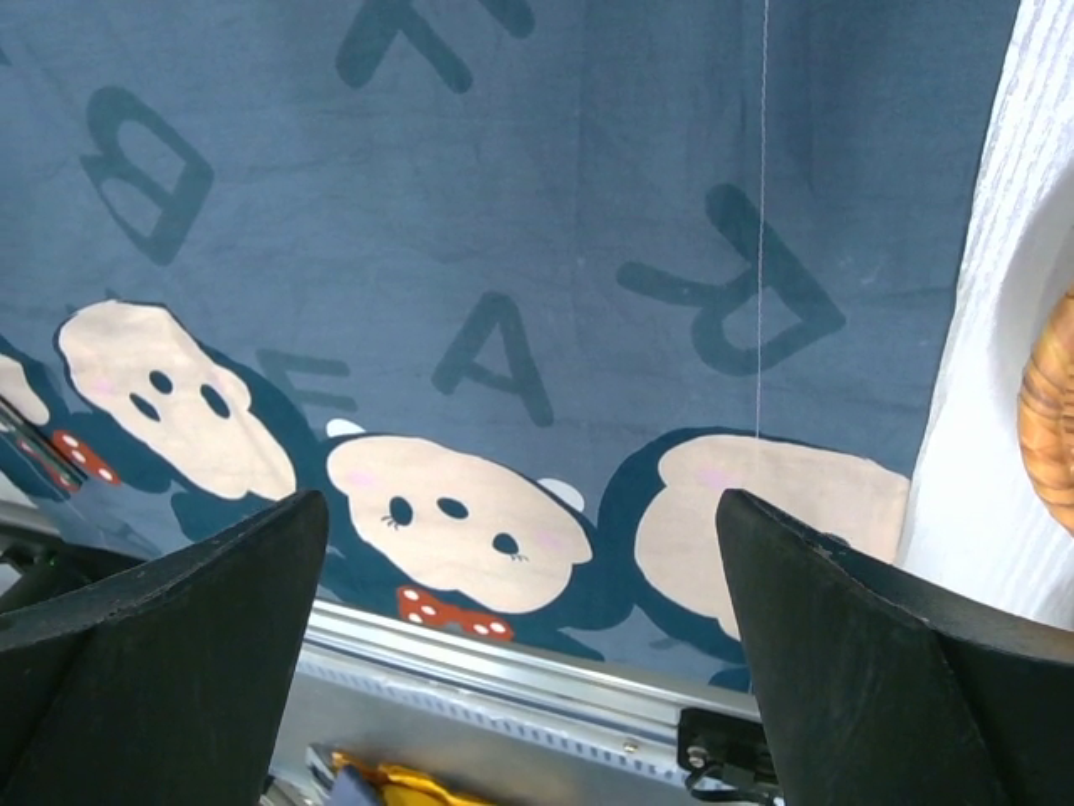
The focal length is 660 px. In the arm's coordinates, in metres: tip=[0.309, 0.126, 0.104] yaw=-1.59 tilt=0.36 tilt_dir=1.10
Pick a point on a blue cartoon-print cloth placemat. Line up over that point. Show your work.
Blue cartoon-print cloth placemat: at (411, 261)
Going straight down, the gripper lands at: (611, 303)
Error right in the picture ≈ -0.071 m
Error up in the picture ≈ 0.003 m
Picture right, in the arm's axes = (cos(yaw), sin(yaw)) = (cos(-1.59), sin(-1.59)) = (-0.019, -1.000)
Picture up, in the arm's axes = (-sin(yaw), cos(yaw)) = (1.000, -0.019)
Move = error right × picture right + error up × picture up = -0.071 × (-0.019, -1.000) + 0.003 × (1.000, -0.019) = (0.004, 0.071) m
Goal = tip + move = (0.309, 0.126) + (0.004, 0.071) = (0.313, 0.197) m
Distance to move = √(0.004² + 0.071²) = 0.071 m
Lined up before moving (within 0.02 m)? 0.071 ≥ 0.02, so no
